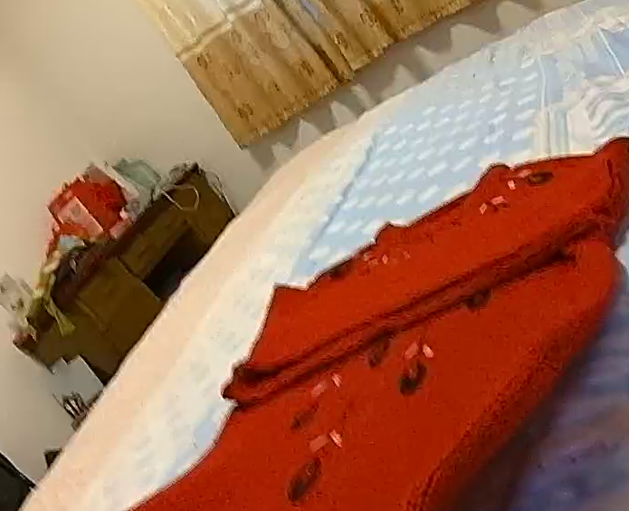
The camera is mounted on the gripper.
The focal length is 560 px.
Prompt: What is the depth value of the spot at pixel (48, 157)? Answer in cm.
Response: 283.7 cm

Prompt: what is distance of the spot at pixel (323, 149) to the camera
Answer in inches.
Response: 60.7 in

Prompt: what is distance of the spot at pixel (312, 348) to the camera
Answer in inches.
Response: 18.5 in

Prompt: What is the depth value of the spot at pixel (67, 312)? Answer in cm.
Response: 209.7 cm

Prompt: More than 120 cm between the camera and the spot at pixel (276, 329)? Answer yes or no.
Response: no

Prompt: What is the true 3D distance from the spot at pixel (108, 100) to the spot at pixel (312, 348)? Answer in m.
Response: 2.859 m

